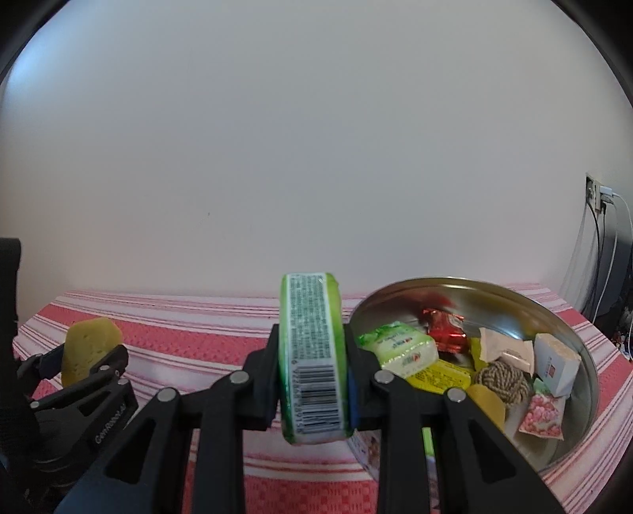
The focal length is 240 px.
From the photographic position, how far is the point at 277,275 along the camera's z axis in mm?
380

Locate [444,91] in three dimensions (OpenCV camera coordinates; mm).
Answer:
(205, -271, 263)

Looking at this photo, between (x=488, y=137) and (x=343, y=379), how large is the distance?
1.428 feet

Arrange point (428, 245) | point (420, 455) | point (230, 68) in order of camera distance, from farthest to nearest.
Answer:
point (428, 245) > point (230, 68) > point (420, 455)

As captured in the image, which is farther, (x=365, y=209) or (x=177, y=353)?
(x=365, y=209)

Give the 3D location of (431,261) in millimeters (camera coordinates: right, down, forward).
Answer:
(198, -11, 372)

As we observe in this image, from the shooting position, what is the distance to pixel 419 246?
1.188 feet

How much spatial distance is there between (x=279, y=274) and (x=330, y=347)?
0.291 metres

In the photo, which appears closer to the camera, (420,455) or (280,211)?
(420,455)

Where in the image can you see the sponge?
(87, 344)

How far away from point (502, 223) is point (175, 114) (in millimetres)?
585

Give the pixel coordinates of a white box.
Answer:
(556, 363)

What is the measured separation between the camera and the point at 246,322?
31.6 centimetres

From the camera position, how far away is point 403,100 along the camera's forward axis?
0.898 feet

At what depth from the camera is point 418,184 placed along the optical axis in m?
0.324

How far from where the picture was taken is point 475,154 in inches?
11.84

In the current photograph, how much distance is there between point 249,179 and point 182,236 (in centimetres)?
14.5

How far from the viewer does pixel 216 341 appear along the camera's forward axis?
0.916ft

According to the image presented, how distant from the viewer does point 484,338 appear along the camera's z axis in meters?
0.200

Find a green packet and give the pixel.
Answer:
(400, 346)

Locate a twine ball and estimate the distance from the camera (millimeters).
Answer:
(503, 382), 147 millimeters

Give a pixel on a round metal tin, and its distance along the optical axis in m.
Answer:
[467,288], 0.262 m

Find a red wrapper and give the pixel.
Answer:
(444, 330)
